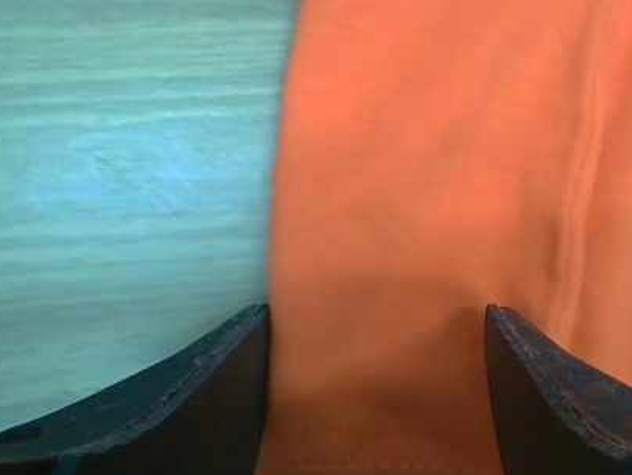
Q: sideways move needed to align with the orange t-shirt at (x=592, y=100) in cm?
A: Right: 6 centimetres
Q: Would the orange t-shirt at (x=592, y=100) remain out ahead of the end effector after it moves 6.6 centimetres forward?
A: Nope
